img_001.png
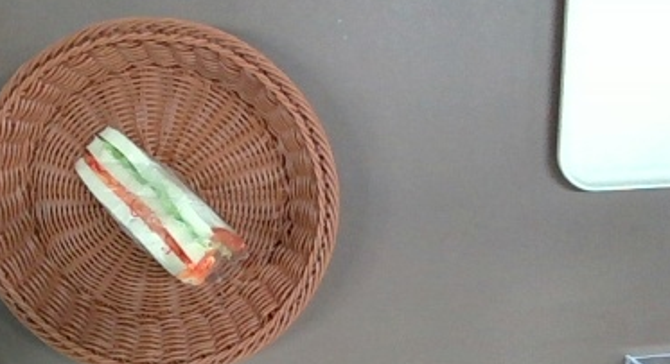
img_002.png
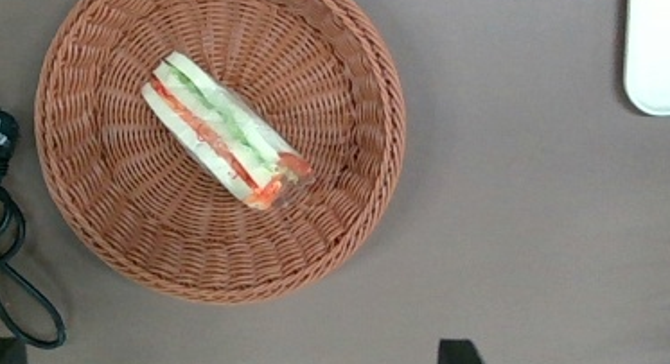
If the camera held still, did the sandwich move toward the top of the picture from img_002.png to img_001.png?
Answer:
no
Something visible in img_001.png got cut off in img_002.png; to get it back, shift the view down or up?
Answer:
up
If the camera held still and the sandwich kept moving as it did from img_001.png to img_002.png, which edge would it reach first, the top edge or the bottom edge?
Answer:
the top edge
